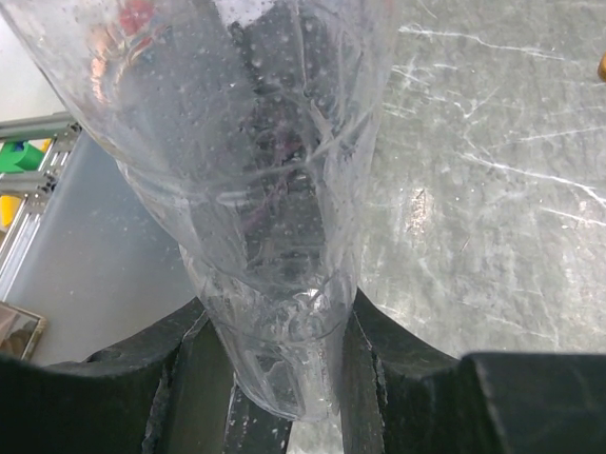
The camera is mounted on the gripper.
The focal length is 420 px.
> Estimate the distance between the camera and the surface at (113, 204). Answer in centimeters.
58.9 cm.
> Which is nearer to us in this shot, the surface at (93, 360) or the surface at (565, 388)?
The surface at (565, 388).
> The surface at (430, 349) and the surface at (8, 97): which one is nearer to the camera?
The surface at (430, 349).
> The surface at (524, 105) is further than the surface at (144, 390) by how much? Answer in centimeters.
33.7 cm.
